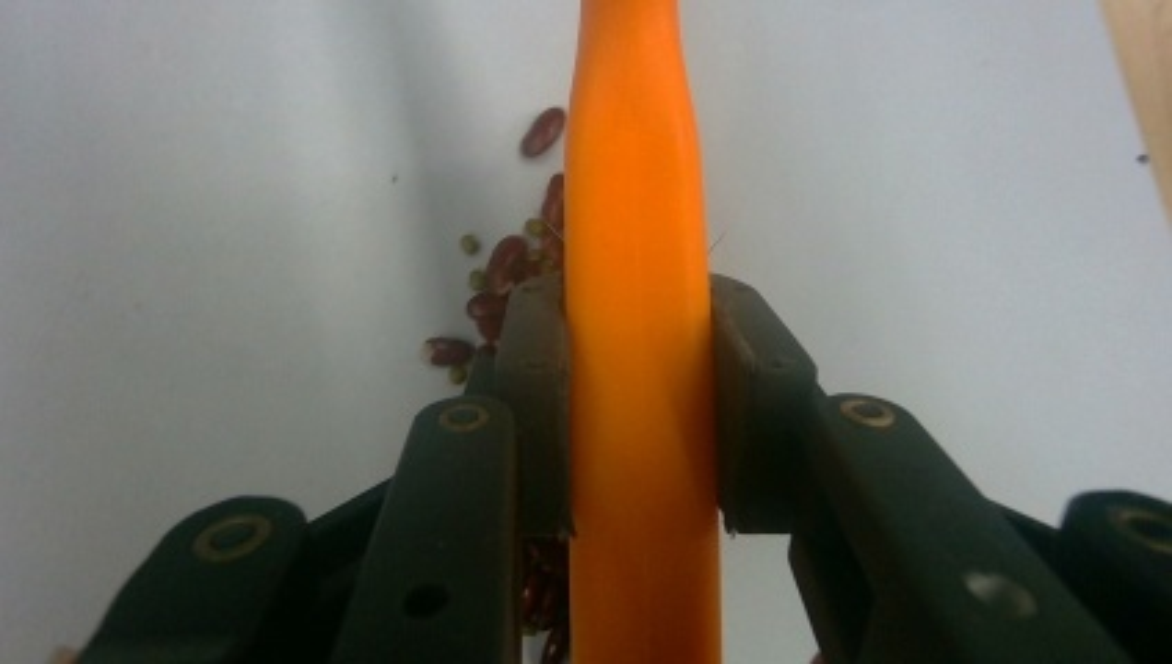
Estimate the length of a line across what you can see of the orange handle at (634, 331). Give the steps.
Real size ~ 2.0 cm
Edges: (570, 333), (708, 330)
Size in the image = sqrt((708 - 570)**2 + (333 - 330)**2) = 138 px
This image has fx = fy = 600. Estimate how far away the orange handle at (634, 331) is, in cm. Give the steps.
Distance = focal length * real size / size in the image = 600 * 2.0 / 138 = 8.7 cm
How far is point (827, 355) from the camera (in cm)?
18.2
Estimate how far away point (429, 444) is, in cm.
6.7
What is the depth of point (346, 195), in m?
0.146
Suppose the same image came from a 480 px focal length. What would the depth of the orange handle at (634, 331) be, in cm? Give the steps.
Distance = focal length * real size / size in the image = 480 * 2.0 / 138 = 7.0 cm
